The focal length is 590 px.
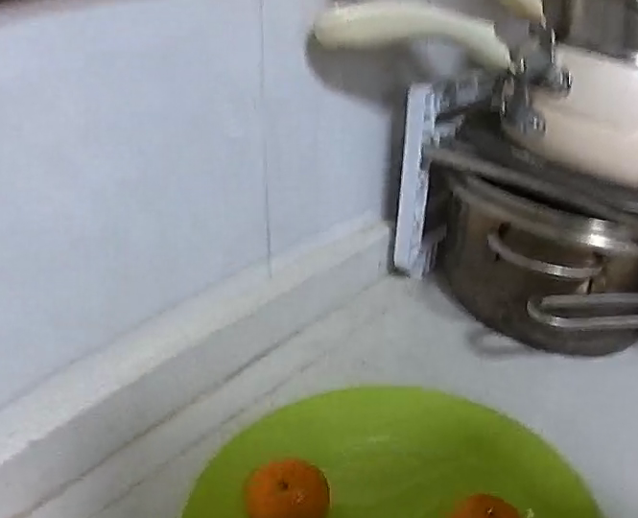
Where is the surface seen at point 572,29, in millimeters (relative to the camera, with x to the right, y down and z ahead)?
(172, -168, 363)

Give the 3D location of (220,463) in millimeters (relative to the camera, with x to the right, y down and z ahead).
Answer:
(-53, 108, 296)

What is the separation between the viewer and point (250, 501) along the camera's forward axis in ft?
0.874

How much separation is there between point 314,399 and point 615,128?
267 millimetres

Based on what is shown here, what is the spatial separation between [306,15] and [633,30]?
21.5cm

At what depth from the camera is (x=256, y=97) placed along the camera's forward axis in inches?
13.72

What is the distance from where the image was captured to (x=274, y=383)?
386 millimetres

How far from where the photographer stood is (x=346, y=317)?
0.456m

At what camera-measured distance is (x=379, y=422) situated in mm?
336

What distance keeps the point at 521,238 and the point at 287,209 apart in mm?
160

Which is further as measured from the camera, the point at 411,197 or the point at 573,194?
the point at 411,197

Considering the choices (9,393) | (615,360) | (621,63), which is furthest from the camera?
(615,360)

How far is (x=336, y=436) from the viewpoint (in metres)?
0.327

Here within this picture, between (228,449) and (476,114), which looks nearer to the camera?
(228,449)

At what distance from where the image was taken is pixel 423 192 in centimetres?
45.9

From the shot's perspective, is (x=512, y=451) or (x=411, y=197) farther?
(x=411, y=197)

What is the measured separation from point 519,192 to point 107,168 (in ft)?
0.869

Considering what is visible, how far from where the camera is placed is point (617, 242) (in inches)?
14.06

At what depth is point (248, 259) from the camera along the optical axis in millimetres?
394

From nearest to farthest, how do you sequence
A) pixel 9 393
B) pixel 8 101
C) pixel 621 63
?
pixel 8 101 < pixel 9 393 < pixel 621 63

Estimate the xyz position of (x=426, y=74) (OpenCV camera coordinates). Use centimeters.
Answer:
(9.1, -16.1, 48.5)

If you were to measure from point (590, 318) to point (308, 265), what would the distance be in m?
0.199

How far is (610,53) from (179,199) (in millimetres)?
296
